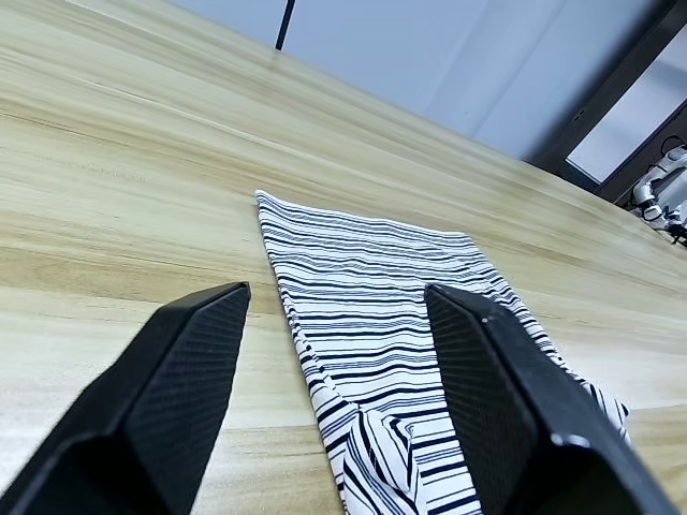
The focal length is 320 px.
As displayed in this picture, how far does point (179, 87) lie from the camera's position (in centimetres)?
41.4

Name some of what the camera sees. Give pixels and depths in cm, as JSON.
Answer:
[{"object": "shirt", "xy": [386, 291], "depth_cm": 30.9}]

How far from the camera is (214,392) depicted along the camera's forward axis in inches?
3.07

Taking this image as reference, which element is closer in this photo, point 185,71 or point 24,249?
point 24,249

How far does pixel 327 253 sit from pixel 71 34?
1.408ft

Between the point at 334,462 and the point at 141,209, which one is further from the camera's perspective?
the point at 141,209

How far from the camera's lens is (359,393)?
0.223m

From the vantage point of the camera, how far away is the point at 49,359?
16.6cm

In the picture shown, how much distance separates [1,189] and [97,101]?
159 mm

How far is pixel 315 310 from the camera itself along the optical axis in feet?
0.846

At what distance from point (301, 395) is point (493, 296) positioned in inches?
11.11

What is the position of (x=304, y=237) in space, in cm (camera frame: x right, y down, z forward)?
(-4.2, -3.8, 31.4)

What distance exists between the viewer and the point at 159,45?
1.554 ft

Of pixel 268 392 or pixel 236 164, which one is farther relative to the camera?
pixel 236 164

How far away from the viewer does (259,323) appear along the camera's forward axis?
23.2 centimetres

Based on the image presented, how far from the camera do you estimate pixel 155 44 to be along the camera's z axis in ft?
1.545

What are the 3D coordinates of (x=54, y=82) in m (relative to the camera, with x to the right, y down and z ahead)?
(-0.287, -0.191, 0.313)

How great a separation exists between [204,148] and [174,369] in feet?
1.142
